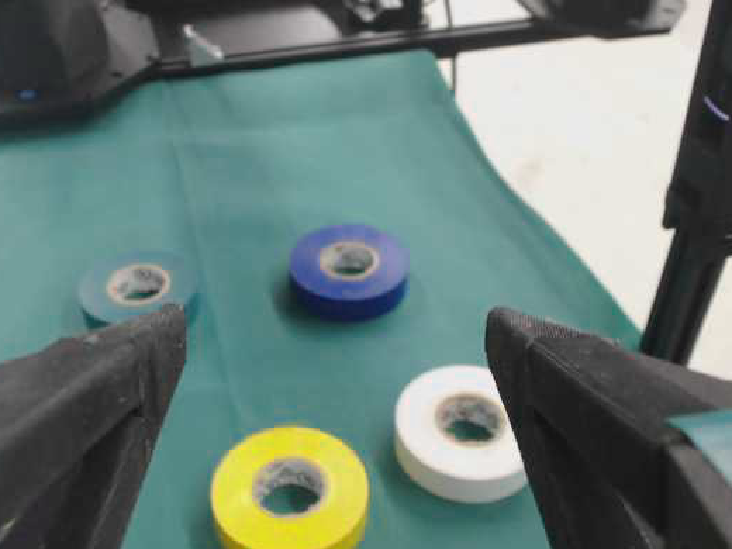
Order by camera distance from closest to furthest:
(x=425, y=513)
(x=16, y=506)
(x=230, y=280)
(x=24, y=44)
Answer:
(x=16, y=506) → (x=425, y=513) → (x=230, y=280) → (x=24, y=44)

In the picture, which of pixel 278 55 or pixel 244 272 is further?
pixel 278 55

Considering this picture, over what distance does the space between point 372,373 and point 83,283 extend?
0.598 feet

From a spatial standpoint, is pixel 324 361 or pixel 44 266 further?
pixel 44 266

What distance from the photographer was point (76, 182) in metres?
0.643

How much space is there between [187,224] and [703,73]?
1.144ft

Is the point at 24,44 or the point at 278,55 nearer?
the point at 24,44

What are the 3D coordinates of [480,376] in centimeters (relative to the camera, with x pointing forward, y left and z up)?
(48.5, -6.2, -5.5)

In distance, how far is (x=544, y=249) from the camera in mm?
603

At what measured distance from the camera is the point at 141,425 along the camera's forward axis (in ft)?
0.462

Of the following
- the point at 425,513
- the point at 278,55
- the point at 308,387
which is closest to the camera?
the point at 425,513

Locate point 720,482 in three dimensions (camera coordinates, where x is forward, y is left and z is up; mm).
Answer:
(91, -36, -21)

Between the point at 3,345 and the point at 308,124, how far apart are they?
30.9cm

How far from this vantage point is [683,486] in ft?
0.309

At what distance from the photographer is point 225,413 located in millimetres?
481

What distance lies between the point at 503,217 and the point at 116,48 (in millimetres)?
367

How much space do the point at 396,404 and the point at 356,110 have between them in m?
0.321

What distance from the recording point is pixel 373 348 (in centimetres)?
52.5

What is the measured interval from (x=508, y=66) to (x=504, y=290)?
1775 millimetres

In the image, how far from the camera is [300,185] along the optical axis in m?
0.650

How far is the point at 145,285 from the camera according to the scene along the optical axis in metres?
0.546

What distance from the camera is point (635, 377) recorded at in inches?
4.64

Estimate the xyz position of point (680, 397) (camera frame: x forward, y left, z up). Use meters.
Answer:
(0.110, -0.038, -0.015)
